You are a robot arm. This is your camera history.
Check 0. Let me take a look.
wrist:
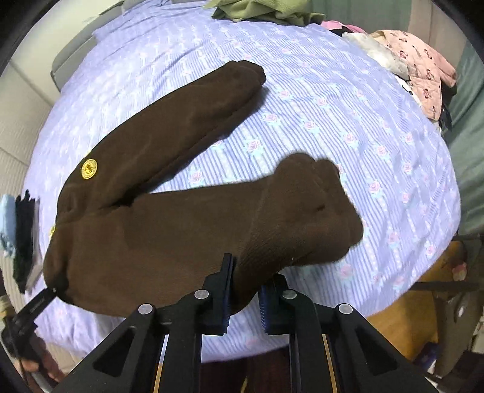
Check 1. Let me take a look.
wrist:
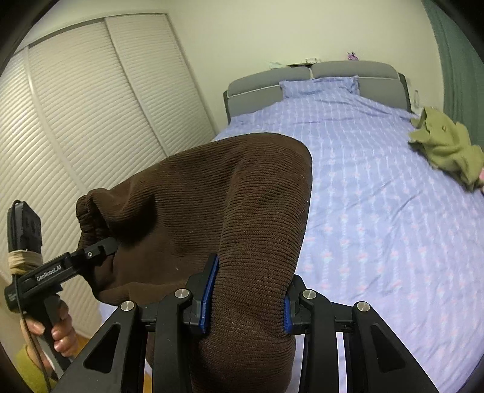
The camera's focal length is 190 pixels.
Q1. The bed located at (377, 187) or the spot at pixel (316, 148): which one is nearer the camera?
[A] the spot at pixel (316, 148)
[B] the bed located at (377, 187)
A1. [B]

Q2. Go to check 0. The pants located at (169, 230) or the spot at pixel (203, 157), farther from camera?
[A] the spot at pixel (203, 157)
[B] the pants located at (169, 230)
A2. [A]

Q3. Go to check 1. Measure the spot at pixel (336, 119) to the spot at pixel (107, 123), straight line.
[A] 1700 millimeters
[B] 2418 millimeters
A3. [A]

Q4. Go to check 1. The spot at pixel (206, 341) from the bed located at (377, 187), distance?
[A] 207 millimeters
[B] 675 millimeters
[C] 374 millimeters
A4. [B]

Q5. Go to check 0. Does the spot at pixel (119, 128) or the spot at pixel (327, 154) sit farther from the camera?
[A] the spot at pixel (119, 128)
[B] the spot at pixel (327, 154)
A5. [A]

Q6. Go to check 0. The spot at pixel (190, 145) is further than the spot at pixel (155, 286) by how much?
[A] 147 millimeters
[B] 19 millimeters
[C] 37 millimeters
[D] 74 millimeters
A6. [D]

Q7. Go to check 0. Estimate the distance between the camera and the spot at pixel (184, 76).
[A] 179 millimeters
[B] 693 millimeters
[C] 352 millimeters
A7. [C]

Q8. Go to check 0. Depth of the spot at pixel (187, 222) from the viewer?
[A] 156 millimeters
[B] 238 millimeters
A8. [B]

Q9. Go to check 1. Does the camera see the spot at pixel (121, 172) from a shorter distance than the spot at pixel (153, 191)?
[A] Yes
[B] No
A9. [B]

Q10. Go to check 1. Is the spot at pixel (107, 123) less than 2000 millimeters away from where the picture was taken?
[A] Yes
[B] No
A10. [A]

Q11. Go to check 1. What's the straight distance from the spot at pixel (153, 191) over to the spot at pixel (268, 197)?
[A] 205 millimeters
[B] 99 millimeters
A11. [B]

